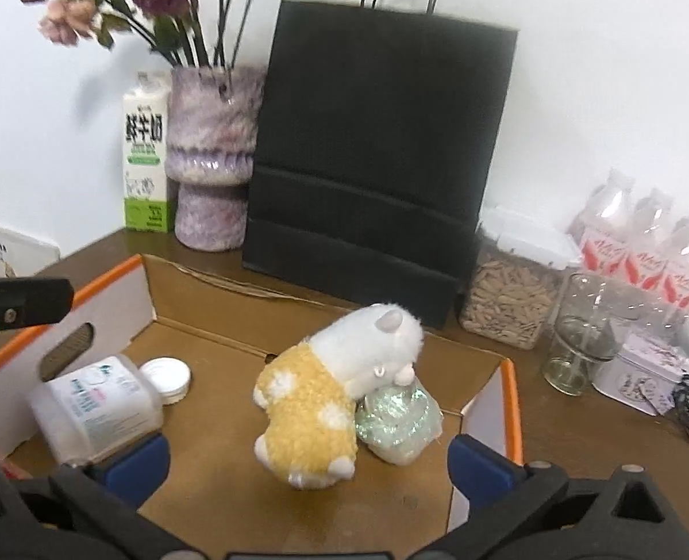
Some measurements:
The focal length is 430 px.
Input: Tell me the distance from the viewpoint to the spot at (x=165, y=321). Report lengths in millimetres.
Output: About 383 millimeters.
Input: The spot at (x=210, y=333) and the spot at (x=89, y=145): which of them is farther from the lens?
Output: The spot at (x=89, y=145).
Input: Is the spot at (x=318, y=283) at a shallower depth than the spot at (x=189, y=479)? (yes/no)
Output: No.
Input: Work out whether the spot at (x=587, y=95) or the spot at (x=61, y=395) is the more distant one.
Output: The spot at (x=587, y=95).
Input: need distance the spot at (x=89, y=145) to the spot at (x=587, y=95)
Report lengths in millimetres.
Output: About 807 millimeters.
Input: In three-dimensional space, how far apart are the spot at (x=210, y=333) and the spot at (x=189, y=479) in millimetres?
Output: About 155 millimeters.
